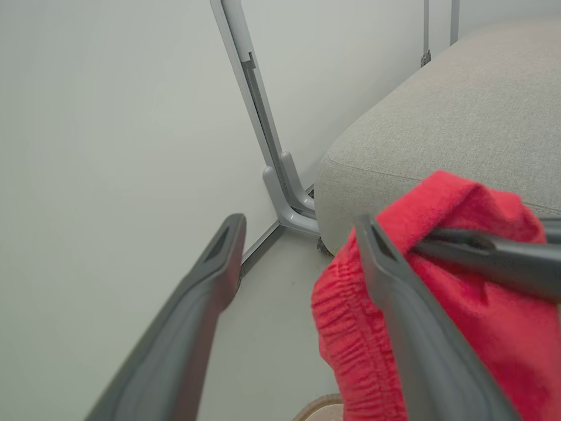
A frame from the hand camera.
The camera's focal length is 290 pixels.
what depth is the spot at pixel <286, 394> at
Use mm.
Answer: 542 millimeters
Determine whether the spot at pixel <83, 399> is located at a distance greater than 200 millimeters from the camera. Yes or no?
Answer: yes
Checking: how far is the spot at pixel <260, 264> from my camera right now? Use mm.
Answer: 828 millimeters
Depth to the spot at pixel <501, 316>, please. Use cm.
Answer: 7.9 centimeters
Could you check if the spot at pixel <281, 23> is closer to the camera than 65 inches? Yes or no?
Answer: yes
